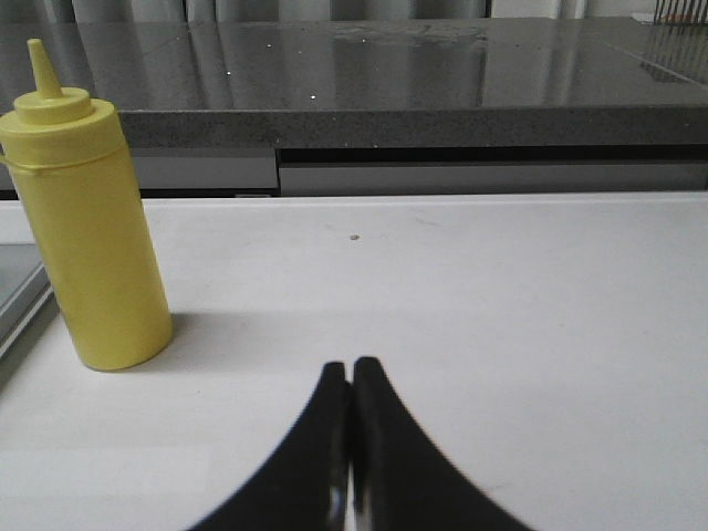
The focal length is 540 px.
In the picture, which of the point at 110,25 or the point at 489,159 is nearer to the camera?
the point at 489,159

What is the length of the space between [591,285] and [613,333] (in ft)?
0.194

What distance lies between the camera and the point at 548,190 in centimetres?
59.4

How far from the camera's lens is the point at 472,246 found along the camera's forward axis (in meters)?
0.491

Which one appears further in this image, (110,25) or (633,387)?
(110,25)

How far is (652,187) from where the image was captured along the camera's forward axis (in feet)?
1.939

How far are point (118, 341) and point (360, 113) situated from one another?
1.015ft

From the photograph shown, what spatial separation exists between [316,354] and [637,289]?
256 millimetres

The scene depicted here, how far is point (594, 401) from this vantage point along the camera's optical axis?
0.328m

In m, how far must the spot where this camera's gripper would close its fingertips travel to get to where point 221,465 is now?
0.209

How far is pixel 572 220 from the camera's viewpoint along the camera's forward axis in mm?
526

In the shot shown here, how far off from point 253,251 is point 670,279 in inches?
13.69

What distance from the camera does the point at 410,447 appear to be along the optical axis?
0.261 feet

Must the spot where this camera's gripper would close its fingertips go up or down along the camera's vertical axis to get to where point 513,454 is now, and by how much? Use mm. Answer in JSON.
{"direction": "down", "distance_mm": 77}

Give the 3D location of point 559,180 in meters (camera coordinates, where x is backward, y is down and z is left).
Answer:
(-0.588, -0.077, -0.224)

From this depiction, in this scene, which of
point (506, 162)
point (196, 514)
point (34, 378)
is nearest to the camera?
point (196, 514)

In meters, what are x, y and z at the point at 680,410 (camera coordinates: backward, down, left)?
(-0.320, 0.092, -0.192)

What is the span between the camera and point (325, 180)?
591 mm

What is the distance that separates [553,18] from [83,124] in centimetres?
95.6

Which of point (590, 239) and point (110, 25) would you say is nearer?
point (590, 239)

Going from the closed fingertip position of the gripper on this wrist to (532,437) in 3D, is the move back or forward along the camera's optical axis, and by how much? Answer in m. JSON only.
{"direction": "forward", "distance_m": 0.189}

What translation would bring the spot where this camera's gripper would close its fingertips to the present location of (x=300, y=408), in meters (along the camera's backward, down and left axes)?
(-0.212, 0.062, 0.033)

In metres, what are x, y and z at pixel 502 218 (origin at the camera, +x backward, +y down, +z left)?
(-0.535, -0.033, -0.149)

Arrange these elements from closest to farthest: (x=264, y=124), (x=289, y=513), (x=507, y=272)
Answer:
(x=289, y=513) < (x=507, y=272) < (x=264, y=124)

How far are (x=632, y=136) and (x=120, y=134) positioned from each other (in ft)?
1.548

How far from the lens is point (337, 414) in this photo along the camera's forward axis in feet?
0.292

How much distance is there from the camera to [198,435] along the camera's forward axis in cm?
31.4
